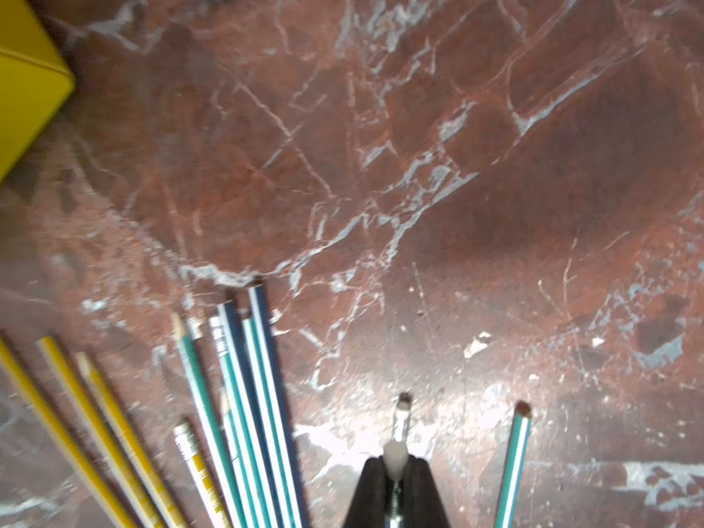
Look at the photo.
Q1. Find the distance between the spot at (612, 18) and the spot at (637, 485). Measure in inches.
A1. 7.1 in.

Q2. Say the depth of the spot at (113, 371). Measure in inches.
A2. 9.2 in.

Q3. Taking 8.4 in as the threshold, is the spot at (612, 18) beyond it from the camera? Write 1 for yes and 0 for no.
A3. 0

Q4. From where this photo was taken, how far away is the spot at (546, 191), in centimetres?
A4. 13.2 cm.

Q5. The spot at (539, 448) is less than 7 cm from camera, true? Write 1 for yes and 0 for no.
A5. 0

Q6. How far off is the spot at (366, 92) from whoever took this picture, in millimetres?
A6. 151 mm.

